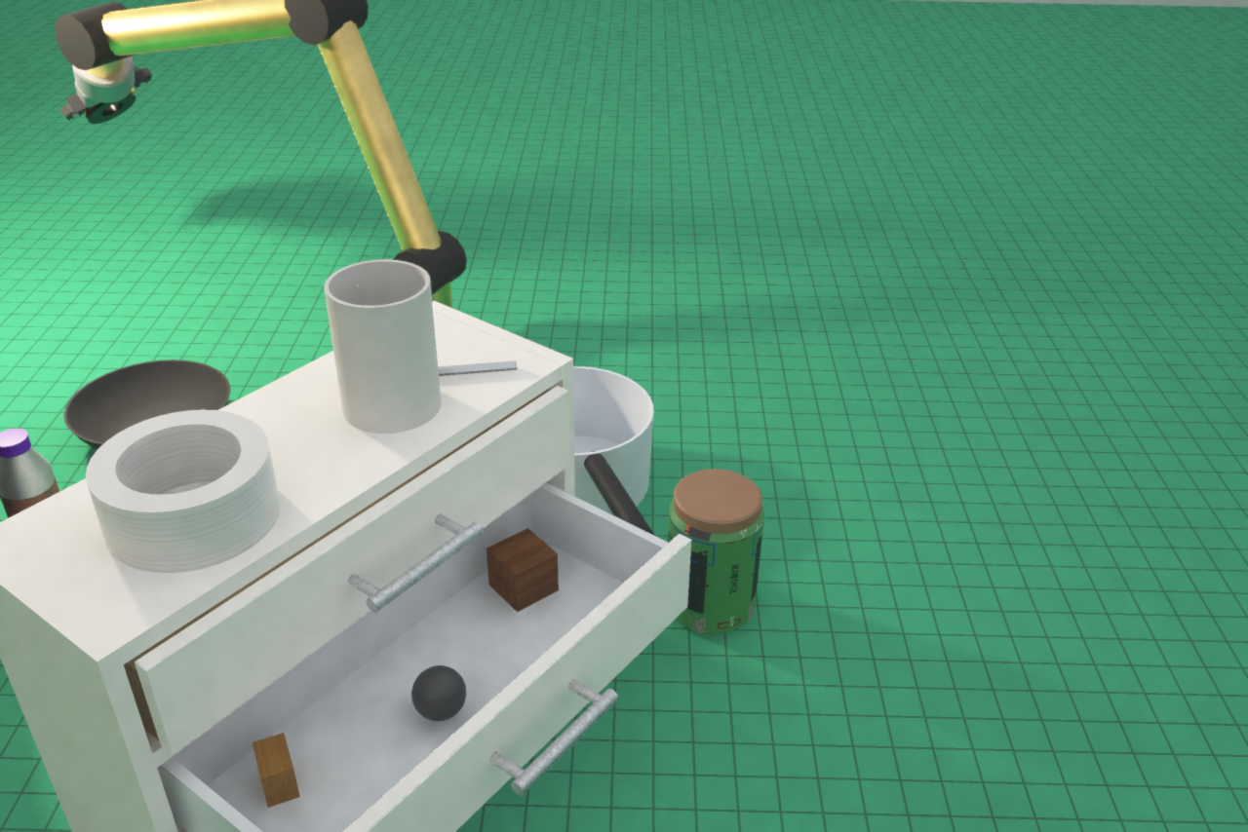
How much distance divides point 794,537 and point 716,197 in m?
0.886

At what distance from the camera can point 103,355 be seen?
1.466m

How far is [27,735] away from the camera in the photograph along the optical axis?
0.956 metres

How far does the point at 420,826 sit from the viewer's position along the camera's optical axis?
0.723 m

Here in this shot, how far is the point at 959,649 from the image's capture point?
1.054 meters

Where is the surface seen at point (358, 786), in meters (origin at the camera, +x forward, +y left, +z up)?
(0.789, 0.184, -0.257)

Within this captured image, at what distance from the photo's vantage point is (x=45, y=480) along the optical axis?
109.6 centimetres

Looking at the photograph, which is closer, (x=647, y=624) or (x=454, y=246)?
(x=647, y=624)

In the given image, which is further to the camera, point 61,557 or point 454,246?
point 454,246

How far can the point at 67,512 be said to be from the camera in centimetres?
75.1

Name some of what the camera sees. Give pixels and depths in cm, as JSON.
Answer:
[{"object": "ball", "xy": [439, 693], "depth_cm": 81.5}, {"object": "block", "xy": [523, 569], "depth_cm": 91.5}]

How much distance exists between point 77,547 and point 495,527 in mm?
339

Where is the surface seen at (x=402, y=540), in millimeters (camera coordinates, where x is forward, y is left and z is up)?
(807, 157, -88)

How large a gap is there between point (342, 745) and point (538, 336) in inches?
31.02

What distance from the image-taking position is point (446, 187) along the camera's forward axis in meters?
1.937

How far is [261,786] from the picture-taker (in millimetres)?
788

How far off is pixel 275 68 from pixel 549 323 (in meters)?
1.288

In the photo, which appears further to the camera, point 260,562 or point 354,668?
point 354,668
